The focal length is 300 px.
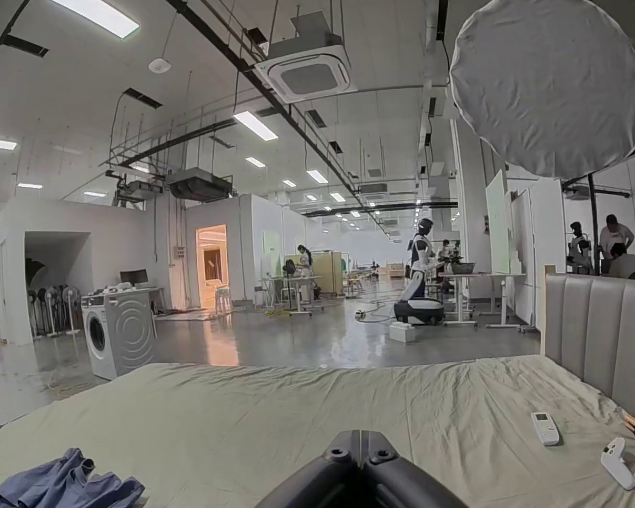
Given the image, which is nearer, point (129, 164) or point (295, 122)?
point (295, 122)

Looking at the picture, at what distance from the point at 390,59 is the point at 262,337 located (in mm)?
5819

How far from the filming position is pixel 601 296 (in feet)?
1.920

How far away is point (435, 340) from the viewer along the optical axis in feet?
10.087

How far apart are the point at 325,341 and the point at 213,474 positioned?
320.1 centimetres

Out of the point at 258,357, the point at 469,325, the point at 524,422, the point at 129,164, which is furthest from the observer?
the point at 129,164

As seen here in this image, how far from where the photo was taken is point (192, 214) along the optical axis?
811.4 cm

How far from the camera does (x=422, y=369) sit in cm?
102.7

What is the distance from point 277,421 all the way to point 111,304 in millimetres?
2449

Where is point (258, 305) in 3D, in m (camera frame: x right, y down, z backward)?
(-1.497, 1.245, -7.305)

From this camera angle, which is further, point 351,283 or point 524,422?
point 351,283

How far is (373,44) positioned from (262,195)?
16.437 ft

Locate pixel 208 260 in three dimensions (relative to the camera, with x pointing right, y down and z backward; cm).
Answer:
(-300.0, 11.4, -796.4)

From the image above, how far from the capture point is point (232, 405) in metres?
0.857

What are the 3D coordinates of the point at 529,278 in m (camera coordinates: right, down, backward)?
(2.623, 0.218, -3.081)

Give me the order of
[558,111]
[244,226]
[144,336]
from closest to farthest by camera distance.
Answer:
[558,111], [144,336], [244,226]

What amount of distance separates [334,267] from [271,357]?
14.990 feet

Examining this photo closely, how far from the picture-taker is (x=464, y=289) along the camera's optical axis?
4.688 m

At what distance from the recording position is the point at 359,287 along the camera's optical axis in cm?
730.5

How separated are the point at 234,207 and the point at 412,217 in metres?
4.639

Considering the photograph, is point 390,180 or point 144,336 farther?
point 390,180

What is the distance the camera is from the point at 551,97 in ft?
2.698

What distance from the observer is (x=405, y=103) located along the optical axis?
22.101 ft
